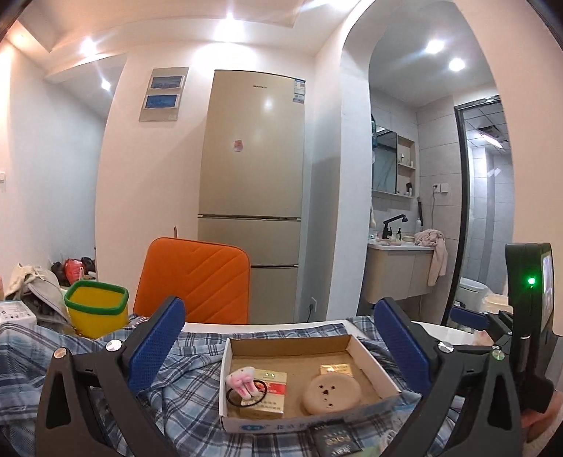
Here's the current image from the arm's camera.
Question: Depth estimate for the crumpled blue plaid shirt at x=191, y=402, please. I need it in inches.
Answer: Its depth is about 9.0 in.

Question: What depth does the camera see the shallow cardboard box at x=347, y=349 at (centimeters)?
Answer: The depth is 39.0 cm.

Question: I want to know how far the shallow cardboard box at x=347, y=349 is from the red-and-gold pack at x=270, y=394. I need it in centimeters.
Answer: 20.6 cm

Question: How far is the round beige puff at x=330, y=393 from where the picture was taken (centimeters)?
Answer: Depth: 24.7 cm.

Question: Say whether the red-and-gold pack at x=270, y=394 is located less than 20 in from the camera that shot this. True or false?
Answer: True.

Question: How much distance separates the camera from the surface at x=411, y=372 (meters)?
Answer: About 0.064 m from the camera.

